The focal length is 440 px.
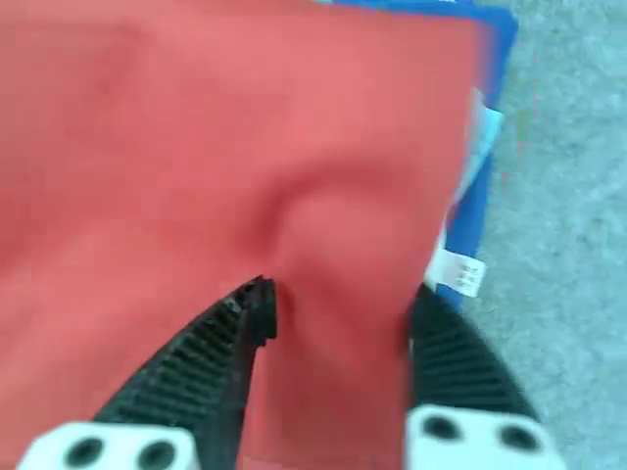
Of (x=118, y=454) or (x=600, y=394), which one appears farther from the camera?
(x=600, y=394)

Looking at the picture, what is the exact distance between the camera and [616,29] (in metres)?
0.24

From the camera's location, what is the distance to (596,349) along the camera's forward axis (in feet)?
0.94

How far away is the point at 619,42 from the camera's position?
243mm

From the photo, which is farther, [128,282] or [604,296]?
[604,296]

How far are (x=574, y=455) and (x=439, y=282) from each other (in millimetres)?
231

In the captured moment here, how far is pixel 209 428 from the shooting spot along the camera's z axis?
0.08 metres

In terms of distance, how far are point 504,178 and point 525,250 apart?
4.5cm

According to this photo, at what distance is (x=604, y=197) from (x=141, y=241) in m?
0.26

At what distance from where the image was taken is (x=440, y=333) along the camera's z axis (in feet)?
0.35

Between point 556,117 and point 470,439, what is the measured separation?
0.22 meters

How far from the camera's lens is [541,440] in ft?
0.24

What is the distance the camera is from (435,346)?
0.335ft

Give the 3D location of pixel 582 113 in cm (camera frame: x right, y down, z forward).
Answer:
(15.1, -6.4, 24.6)

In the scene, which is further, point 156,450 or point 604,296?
point 604,296

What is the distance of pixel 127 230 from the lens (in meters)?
0.16

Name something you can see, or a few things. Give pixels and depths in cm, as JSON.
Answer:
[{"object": "white label", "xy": [458, 273], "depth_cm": 16.2}, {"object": "blue shirt", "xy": [495, 117], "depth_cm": 17.2}]

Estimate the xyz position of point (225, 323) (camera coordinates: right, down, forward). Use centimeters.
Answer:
(-2.0, 2.3, 11.0)
